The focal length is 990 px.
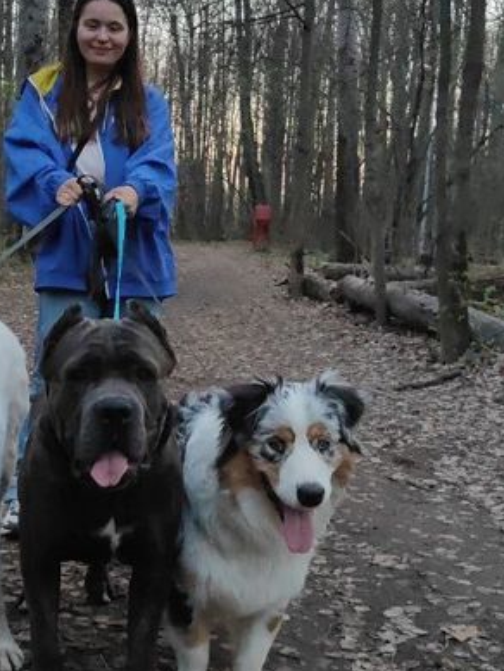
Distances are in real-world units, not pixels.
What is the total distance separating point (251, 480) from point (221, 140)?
48.6 m

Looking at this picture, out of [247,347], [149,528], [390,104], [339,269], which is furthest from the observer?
[390,104]

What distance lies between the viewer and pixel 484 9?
36.2 feet

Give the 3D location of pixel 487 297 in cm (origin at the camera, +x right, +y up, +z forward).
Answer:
(300, 46, 1348)

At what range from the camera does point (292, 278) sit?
19870mm

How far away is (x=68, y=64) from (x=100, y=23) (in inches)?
10.5

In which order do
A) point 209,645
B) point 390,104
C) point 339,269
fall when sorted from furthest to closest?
point 390,104
point 339,269
point 209,645

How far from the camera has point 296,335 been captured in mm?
14615

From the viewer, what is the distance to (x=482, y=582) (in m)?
5.44

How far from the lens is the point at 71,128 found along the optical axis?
4.54m

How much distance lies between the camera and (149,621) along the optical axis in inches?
136

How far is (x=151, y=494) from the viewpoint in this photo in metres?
3.33

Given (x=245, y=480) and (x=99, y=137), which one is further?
(x=99, y=137)

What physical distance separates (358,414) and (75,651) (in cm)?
168

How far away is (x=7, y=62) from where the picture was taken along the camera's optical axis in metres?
27.9

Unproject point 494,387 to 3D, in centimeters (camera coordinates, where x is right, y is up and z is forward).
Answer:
(233, -53, 1010)

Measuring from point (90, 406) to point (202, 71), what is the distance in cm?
4558

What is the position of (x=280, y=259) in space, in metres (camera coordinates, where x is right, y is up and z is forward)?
(0.76, 2.22, 30.01)

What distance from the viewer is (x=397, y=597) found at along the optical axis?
515cm

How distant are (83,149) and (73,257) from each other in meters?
0.50

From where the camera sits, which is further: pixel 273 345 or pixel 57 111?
pixel 273 345

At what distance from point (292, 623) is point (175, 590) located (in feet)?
4.13

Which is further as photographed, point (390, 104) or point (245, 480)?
point (390, 104)
